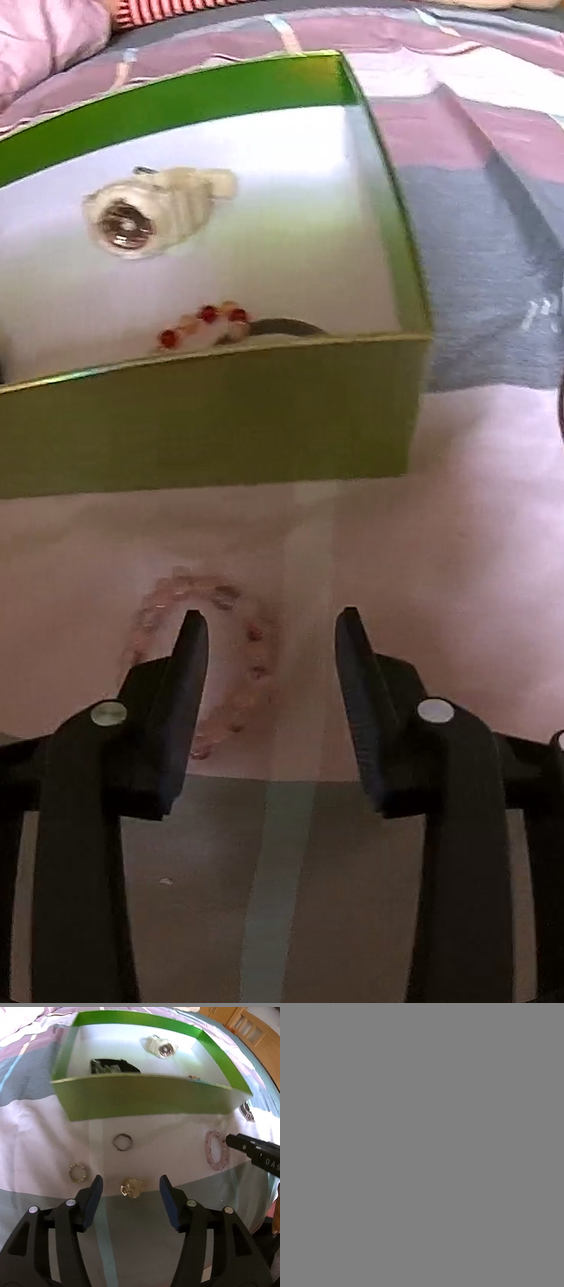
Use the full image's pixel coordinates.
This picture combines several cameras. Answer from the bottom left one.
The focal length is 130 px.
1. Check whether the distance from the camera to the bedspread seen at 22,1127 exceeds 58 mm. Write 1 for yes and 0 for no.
1
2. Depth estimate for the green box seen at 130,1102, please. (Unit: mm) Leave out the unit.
133
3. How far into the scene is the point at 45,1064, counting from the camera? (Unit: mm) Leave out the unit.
156
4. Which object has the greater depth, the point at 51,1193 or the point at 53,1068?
point at 51,1193
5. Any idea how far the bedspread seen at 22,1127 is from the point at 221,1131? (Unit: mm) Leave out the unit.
306
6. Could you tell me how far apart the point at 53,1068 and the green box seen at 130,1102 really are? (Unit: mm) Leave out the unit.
84
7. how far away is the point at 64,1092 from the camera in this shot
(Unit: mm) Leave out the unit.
92
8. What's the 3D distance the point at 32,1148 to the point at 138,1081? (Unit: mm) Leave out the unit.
144
